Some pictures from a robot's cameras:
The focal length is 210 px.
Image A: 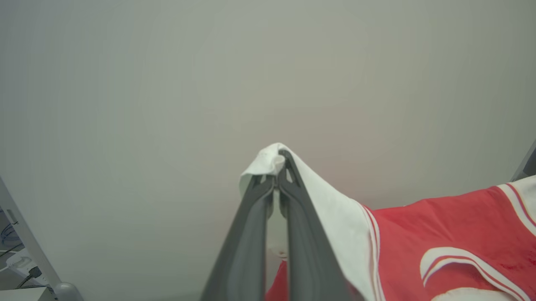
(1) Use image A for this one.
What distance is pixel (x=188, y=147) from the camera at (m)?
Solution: 0.35m
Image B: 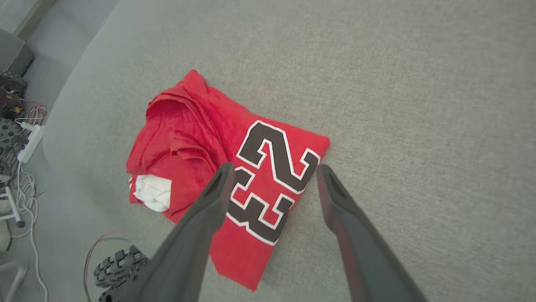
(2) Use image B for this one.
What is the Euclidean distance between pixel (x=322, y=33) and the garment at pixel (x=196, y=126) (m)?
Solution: 0.18m
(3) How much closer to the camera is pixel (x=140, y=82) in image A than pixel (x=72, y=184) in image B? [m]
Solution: 0.09m
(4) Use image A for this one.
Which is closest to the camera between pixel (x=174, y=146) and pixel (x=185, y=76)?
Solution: pixel (x=185, y=76)
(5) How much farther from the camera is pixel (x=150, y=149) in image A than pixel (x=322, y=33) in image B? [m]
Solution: 0.10m
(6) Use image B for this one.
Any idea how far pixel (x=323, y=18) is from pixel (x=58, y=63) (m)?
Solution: 2.39m
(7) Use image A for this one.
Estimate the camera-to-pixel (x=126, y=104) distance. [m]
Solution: 0.30m
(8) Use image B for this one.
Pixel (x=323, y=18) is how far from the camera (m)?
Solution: 0.25m
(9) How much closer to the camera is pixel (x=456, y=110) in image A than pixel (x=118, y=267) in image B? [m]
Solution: 0.12m
